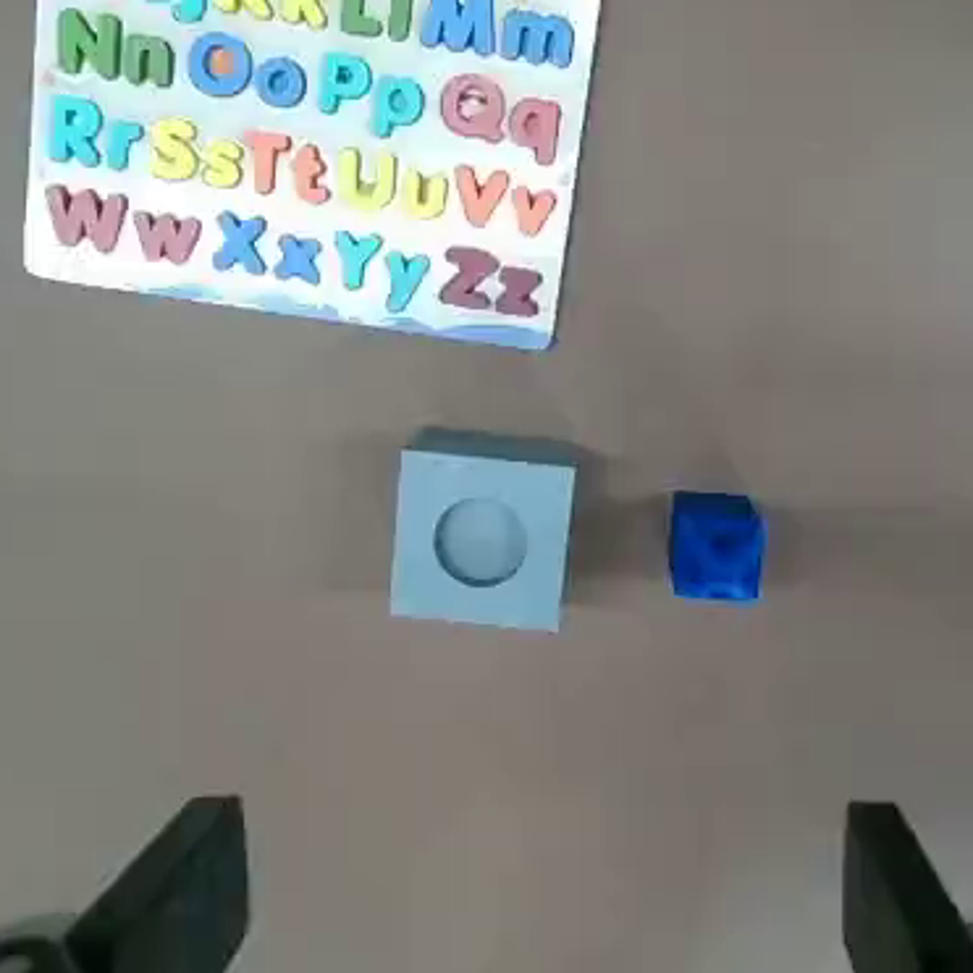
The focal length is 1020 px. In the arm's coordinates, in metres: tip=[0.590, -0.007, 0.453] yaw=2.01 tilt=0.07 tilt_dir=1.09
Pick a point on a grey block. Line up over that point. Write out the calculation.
Grey block: at (483, 538)
Spot straight below the gripper: (569, 432)
Gap right in the image ≈ -0.046 m
Gap up in the image ≈ -0.048 m
Image right, in the arm's axes = (cos(yaw), sin(yaw)) = (cos(2.01), sin(2.01)) = (-0.425, 0.905)
Image up, in the arm's axes = (-sin(yaw), cos(yaw)) = (-0.905, -0.425)
Move = gap right × image right + gap up × image up = -0.046 × (-0.425, 0.905) + (-0.048) × (-0.905, -0.425) = (0.063, -0.021) m
Goal = tip + move = (0.590, -0.007) + (0.063, -0.021) = (0.653, -0.028) m
Distance to move = √(0.063² + (-0.021)²) = 0.066 m
Lined up already (within 0.02 m)? 0.066 ≥ 0.02, so no
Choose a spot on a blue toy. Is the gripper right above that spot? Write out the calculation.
Blue toy: at (714, 552)
Spot straight below the gripper: (569, 432)
Gap right in the image ≈ 0.077 m
Gap up in the image ≈ -0.056 m
Image right, in the arm's axes = (cos(yaw), sin(yaw)) = (cos(2.01), sin(2.01)) = (-0.425, 0.905)
Image up, in the arm's axes = (-sin(yaw), cos(yaw)) = (-0.905, -0.425)
Move = gap right × image right + gap up × image up = 0.077 × (-0.425, 0.905) + (-0.056) × (-0.905, -0.425) = (0.018, 0.093) m
Goal = tip + move = (0.590, -0.007) + (0.018, 0.093) = (0.608, 0.086) m
Distance to move = √(0.018² + 0.093²) = 0.095 m
Lined up (within 0.02 m)? 0.095 ≥ 0.02, so no
